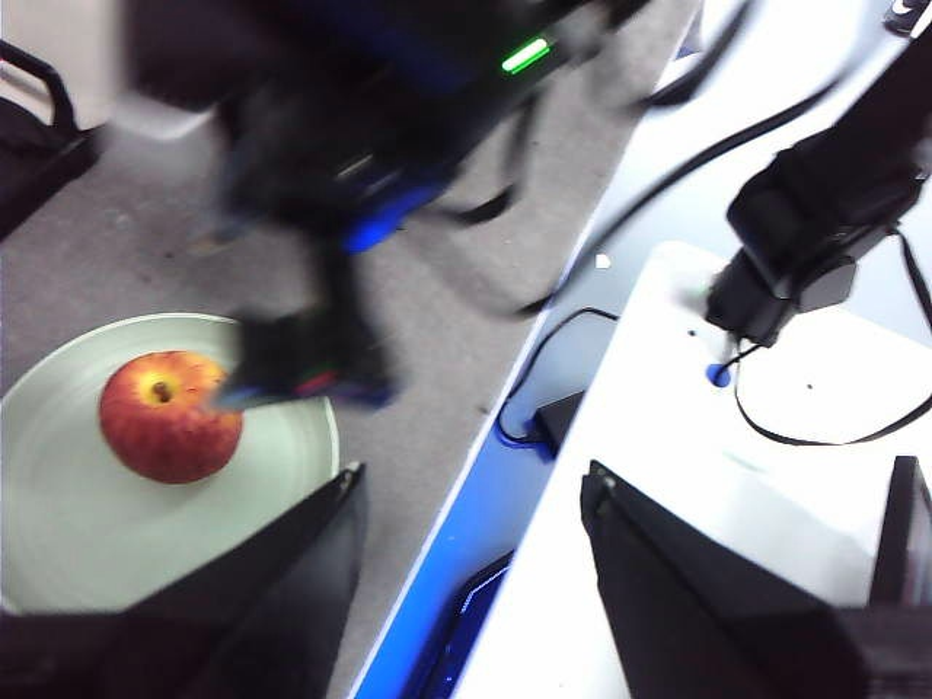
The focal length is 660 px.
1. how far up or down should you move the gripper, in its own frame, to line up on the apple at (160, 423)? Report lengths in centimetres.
8.8 centimetres down.
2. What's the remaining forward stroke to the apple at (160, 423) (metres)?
0.210 metres.
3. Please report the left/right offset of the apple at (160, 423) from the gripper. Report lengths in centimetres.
16.8 centimetres left.
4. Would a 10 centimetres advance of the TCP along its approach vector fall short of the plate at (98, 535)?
Yes.
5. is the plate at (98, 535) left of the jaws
Yes.
